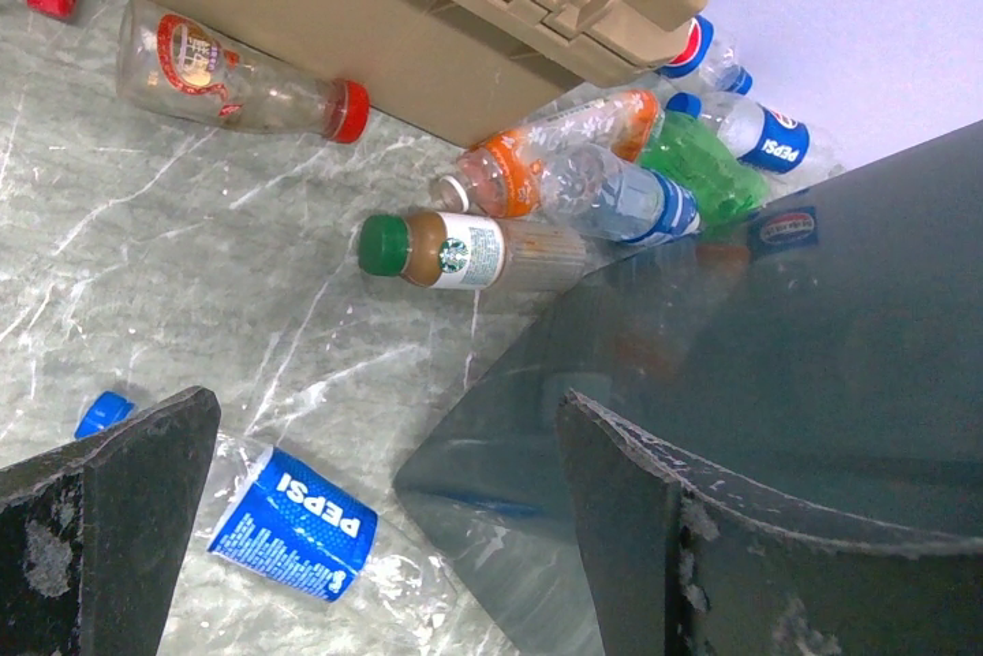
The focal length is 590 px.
Distance of the bottle at (190, 75) from the gripper fingertips in millimeters? -> 255 millimetres
